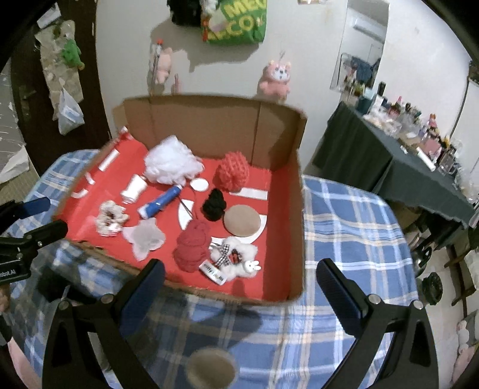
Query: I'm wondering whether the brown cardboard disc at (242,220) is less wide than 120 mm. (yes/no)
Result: yes
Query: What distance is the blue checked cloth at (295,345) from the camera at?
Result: around 164 mm
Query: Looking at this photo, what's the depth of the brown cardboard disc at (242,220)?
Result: around 265 mm
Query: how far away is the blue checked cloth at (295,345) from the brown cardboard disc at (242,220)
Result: around 185 mm
